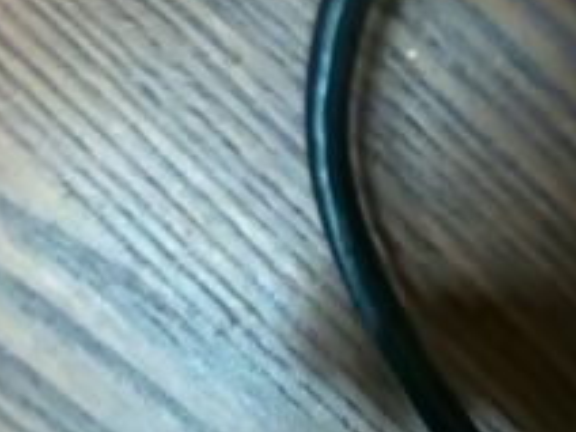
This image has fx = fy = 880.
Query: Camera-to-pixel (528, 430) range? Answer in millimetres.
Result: 109 mm.
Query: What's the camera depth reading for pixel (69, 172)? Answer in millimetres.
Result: 117 mm.
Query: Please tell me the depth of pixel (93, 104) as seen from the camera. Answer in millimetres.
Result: 113 mm.
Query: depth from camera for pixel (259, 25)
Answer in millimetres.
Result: 103 mm.
